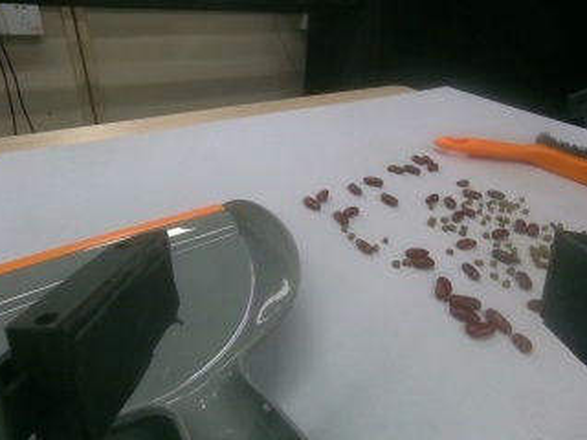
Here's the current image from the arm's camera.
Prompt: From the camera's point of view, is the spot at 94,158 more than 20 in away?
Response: Nope

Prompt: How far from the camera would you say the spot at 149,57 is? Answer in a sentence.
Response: The depth of the spot at 149,57 is 1399 mm.

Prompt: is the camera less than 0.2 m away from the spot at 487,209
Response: Nope

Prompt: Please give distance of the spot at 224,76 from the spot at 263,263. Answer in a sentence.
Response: The Euclidean distance from the spot at 224,76 to the spot at 263,263 measures 1498 mm.

